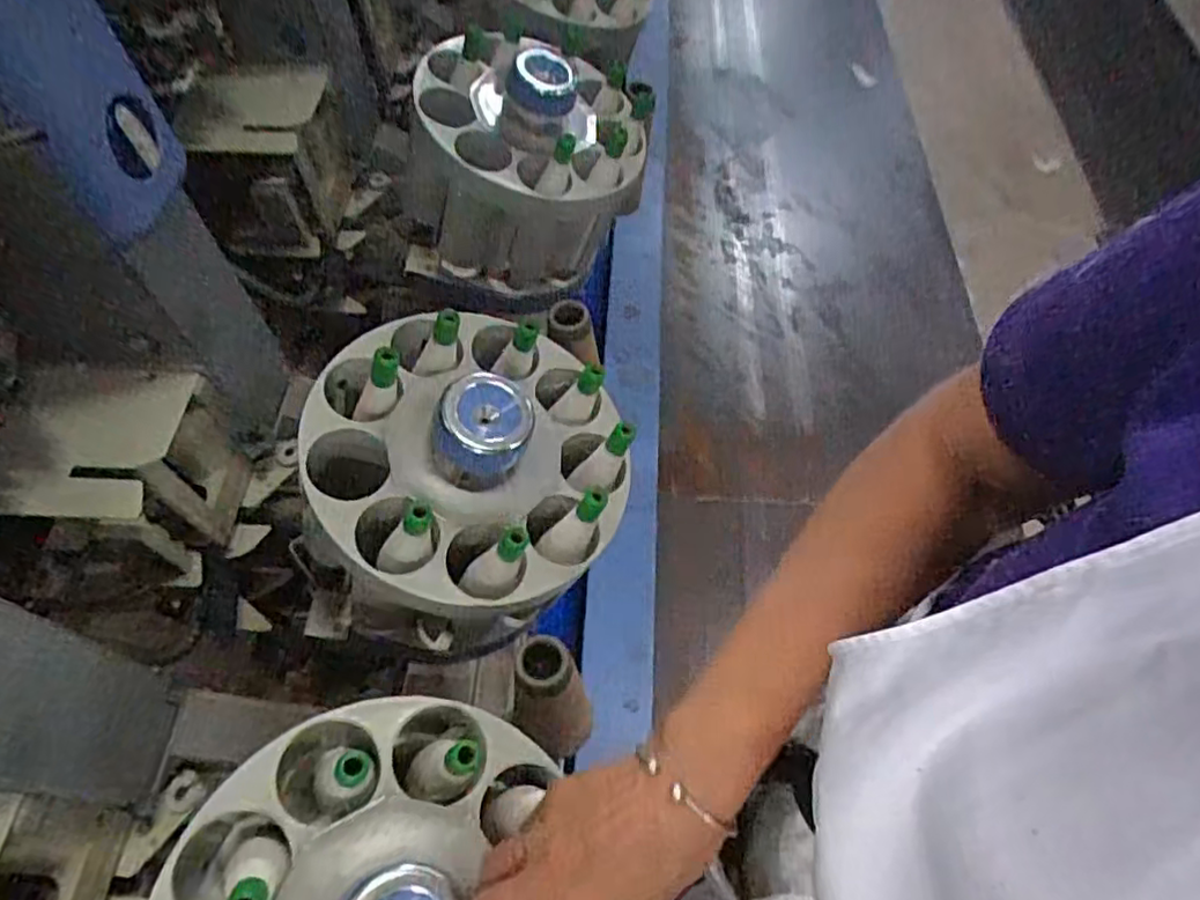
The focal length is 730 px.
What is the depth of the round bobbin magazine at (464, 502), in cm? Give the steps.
Opposite edges: (464, 312), (464, 656)
Physical size: about 26.1 cm
Size in pixels = 656 - 312 = 344 px
Depth = focal length * physical size / size in pixels = 730 * 26.1 / 344 = 55.4 cm
